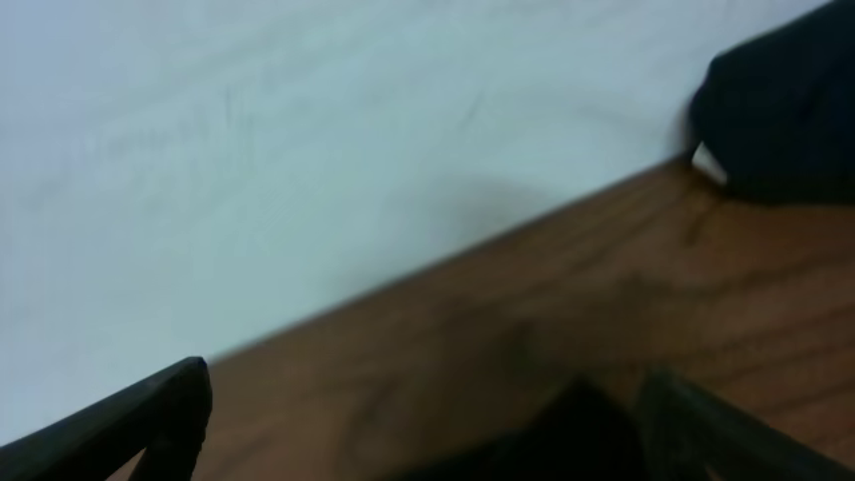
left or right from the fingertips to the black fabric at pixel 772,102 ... Right
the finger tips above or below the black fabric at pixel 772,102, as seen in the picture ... Below
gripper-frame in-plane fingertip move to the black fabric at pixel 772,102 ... Right by 16.6 cm, up by 4.5 cm
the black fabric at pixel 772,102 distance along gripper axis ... 14.4 cm
